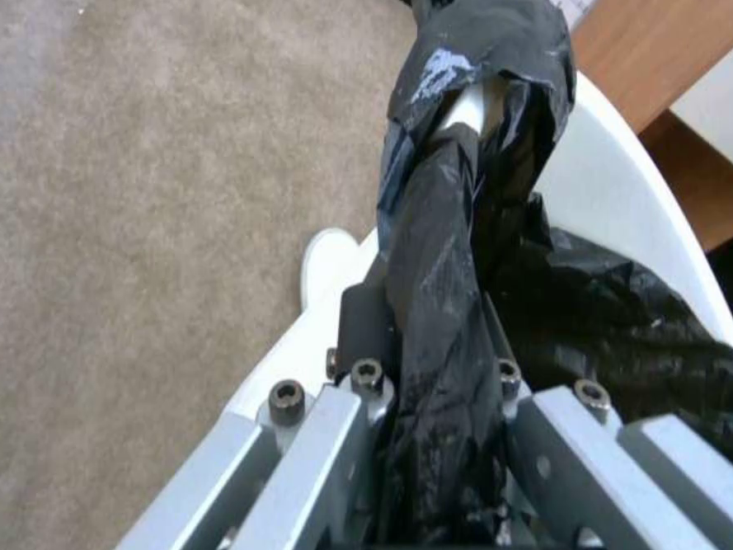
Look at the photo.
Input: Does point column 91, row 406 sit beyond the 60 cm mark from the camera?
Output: nope
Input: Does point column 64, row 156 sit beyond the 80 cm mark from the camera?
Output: nope
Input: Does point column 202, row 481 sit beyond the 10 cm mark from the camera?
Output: nope
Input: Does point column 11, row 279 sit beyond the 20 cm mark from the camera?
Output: yep
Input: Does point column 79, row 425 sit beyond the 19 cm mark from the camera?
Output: yep
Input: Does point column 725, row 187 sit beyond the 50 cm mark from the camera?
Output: yep
